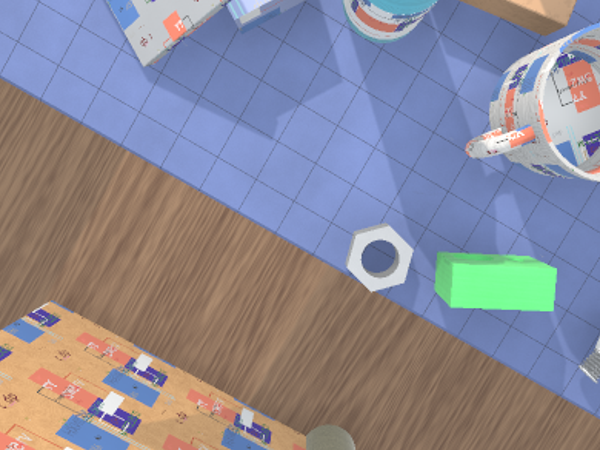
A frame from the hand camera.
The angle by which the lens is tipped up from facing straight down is 6°.
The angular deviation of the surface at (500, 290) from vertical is 90°.
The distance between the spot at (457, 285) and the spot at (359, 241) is 7.0 centimetres.
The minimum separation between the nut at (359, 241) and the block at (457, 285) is 2.0 centimetres.
